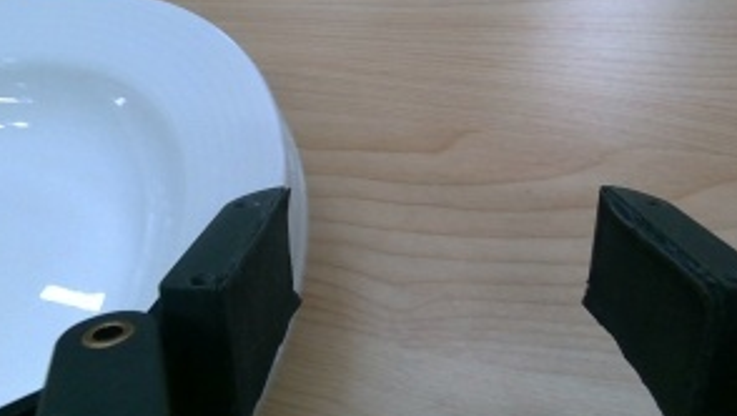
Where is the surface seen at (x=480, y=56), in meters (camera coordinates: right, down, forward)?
(0.046, -0.063, 0.222)

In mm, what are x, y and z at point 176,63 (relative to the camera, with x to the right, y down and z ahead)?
(-59, -45, 170)

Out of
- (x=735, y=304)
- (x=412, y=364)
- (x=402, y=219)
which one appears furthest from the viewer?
(x=402, y=219)

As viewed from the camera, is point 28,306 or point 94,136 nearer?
point 28,306

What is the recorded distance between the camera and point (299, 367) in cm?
15.7

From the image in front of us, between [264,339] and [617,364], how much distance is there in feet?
0.339

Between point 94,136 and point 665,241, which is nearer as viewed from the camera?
point 665,241

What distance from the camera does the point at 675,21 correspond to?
21.8 centimetres

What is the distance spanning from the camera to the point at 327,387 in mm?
152

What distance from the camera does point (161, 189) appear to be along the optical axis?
0.531 feet

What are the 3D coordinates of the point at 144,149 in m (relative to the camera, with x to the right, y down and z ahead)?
(-0.069, -0.018, 0.171)

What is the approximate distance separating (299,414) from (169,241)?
0.188ft

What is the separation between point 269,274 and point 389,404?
0.075 meters

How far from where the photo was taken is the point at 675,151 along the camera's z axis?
0.181 meters

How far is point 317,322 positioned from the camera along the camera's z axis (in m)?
0.164

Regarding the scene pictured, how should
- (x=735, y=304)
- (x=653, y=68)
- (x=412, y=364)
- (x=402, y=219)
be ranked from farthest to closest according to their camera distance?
(x=653, y=68)
(x=402, y=219)
(x=412, y=364)
(x=735, y=304)

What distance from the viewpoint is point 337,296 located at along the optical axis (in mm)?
168

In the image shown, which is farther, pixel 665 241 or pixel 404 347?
pixel 404 347

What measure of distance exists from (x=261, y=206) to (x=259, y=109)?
0.217ft

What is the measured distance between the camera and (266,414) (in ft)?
0.492

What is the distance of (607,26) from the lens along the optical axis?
222mm

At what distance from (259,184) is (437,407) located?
7.4 cm

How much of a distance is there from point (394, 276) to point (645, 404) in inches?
2.99
